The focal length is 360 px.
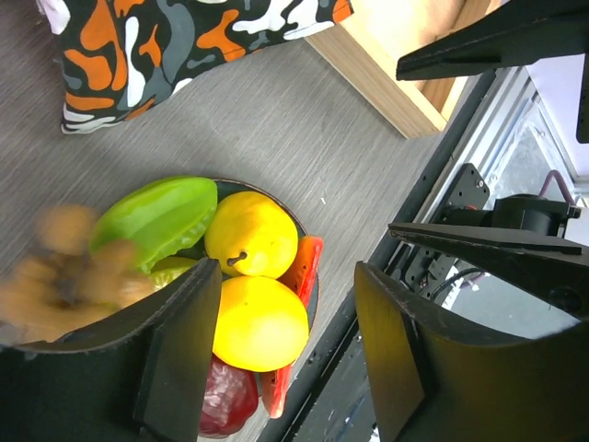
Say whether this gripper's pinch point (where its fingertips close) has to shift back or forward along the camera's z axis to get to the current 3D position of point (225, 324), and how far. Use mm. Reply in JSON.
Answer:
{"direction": "forward", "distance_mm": 88}

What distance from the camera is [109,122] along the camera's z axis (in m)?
0.261

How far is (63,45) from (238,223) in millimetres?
148

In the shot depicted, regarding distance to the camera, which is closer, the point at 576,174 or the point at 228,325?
the point at 228,325

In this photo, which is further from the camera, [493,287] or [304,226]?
[493,287]

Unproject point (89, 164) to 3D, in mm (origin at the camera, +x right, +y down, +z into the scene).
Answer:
(-161, -46, 280)

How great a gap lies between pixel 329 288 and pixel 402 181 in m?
0.165

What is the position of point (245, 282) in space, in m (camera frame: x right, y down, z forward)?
(-0.035, 0.042, 0.255)

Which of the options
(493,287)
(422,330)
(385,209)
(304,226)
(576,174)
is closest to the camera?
(422,330)

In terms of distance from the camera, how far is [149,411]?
0.246 feet

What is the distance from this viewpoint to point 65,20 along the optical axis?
0.487ft

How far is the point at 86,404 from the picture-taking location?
5.6 cm

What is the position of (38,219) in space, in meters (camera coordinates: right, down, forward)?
(-0.191, -0.003, 0.265)

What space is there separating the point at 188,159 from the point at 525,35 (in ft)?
0.854

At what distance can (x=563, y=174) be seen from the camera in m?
0.650

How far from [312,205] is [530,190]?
433 mm

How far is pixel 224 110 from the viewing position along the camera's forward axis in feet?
1.089

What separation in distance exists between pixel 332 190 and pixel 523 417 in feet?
1.170

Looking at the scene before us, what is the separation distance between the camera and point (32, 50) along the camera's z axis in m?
0.258

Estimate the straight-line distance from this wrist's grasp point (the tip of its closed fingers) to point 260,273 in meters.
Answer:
0.114

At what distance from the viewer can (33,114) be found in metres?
0.260

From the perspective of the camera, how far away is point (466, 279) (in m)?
0.527

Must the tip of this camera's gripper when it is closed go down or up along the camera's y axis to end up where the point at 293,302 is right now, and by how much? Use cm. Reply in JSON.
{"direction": "down", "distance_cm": 4.0}

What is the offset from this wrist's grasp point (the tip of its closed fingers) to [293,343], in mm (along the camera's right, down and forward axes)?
(2, 68, 107)

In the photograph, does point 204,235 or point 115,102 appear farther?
point 204,235

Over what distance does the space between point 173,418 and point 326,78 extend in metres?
0.365

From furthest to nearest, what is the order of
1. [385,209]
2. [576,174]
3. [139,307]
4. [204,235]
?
[576,174] > [385,209] > [204,235] > [139,307]
